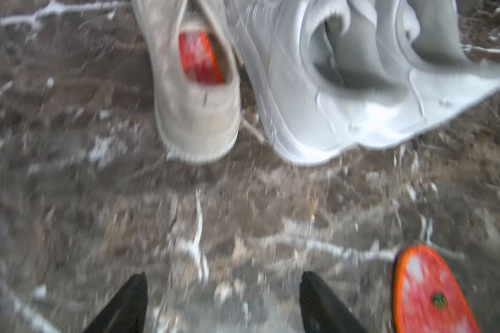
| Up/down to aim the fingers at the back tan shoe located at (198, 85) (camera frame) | up |
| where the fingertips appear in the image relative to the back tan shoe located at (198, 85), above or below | below |
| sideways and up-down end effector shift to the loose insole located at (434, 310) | right by 20 cm, down by 14 cm |
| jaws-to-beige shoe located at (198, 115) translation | left by 2 cm, up by 3 cm, forward by 10 cm |
